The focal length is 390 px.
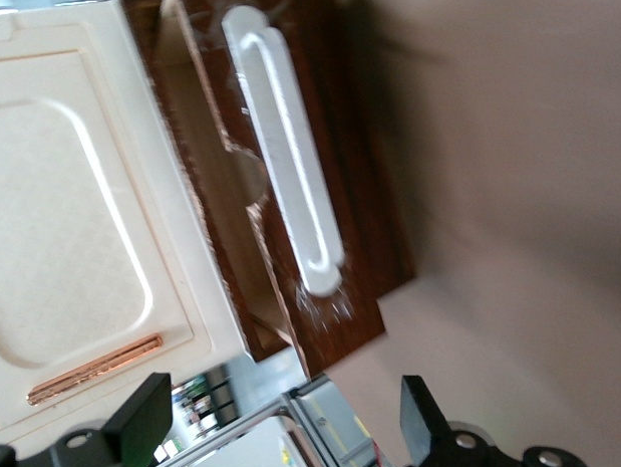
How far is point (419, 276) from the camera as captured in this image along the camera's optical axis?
433 mm

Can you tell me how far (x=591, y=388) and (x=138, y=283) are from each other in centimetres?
37.7

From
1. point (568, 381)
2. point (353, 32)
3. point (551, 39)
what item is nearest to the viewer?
point (551, 39)

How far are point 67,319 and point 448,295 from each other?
0.354 m

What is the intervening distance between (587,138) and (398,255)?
242 millimetres

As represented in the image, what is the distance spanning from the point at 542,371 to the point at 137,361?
13.96 inches

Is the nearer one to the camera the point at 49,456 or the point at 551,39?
the point at 49,456

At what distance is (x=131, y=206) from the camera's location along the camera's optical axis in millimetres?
338

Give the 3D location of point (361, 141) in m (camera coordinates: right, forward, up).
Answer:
(0.055, 0.422, 0.100)

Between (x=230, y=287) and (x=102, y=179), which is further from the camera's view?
(x=230, y=287)

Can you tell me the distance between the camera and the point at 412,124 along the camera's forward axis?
0.356 meters

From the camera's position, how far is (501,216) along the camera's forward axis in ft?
1.007

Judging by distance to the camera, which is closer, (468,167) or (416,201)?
(468,167)

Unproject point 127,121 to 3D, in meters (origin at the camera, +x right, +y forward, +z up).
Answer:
(-0.156, 0.332, 0.096)

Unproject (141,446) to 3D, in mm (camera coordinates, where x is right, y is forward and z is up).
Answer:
(-52, 120, -66)

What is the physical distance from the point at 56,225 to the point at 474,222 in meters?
0.348

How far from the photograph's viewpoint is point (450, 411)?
1.632ft

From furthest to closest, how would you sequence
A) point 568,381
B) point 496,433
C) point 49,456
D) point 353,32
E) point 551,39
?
point 496,433 → point 353,32 → point 568,381 → point 551,39 → point 49,456

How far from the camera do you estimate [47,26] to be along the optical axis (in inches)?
12.02

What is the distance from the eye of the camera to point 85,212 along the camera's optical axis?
1.063 feet

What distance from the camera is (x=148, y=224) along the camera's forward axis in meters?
0.344

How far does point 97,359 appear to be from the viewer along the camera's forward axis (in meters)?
0.333

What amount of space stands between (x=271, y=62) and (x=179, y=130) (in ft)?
0.411
